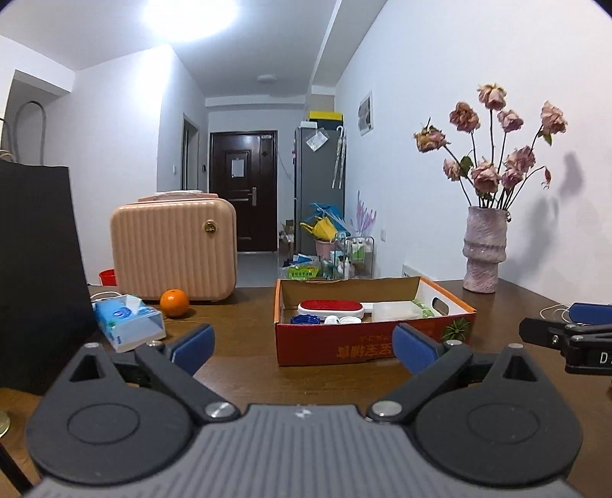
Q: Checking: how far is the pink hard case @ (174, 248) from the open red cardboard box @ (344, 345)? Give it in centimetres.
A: 42.2 cm
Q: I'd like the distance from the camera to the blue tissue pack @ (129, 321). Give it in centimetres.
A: 40.1 cm
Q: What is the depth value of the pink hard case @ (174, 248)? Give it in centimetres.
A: 59.1 cm
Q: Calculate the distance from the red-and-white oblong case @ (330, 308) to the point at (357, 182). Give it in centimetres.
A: 237.2 cm
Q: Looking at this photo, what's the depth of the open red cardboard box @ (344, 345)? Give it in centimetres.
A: 39.5 cm
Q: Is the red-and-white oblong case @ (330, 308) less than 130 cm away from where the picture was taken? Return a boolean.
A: true
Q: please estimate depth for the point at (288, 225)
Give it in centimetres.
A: 445.7 cm
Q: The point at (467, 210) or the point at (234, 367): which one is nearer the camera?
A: the point at (234, 367)
